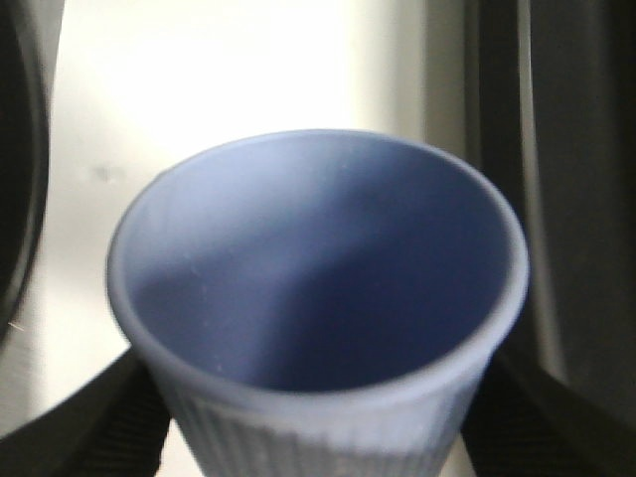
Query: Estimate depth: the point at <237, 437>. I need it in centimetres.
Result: 7.9 cm.
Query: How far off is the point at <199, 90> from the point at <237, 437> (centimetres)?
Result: 29.4 cm.
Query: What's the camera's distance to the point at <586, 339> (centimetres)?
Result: 23.7 cm.
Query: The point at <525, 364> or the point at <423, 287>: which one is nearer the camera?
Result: The point at <525, 364>.
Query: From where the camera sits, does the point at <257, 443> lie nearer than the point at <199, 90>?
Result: Yes.
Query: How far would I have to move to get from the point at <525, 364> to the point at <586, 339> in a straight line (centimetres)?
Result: 17.3 cm.
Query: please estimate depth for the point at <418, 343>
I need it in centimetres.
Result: 14.1 cm.
